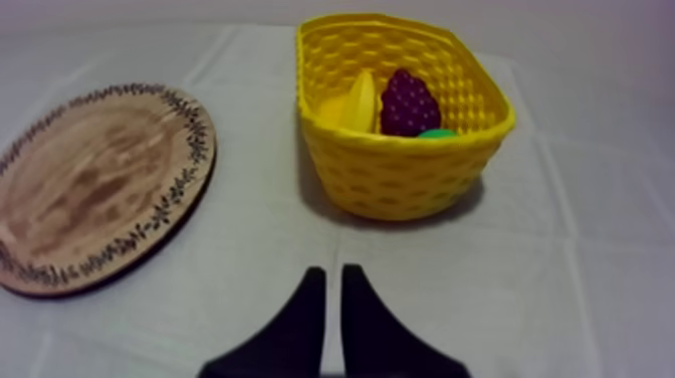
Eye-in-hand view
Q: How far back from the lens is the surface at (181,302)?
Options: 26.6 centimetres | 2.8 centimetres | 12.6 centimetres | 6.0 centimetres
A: 26.6 centimetres
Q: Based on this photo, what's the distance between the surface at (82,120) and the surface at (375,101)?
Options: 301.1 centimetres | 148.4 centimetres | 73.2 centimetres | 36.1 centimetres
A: 36.1 centimetres
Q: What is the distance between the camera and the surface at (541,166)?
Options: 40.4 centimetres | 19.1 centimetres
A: 40.4 centimetres
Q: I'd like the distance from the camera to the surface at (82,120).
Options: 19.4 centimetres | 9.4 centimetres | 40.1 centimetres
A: 40.1 centimetres
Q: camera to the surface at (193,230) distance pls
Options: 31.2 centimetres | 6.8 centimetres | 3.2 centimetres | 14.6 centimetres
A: 31.2 centimetres
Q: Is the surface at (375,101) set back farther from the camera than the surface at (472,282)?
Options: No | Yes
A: Yes
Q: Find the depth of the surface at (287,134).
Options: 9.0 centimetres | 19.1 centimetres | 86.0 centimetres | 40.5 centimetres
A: 40.5 centimetres
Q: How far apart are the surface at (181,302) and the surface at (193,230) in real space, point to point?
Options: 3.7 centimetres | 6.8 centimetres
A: 6.8 centimetres
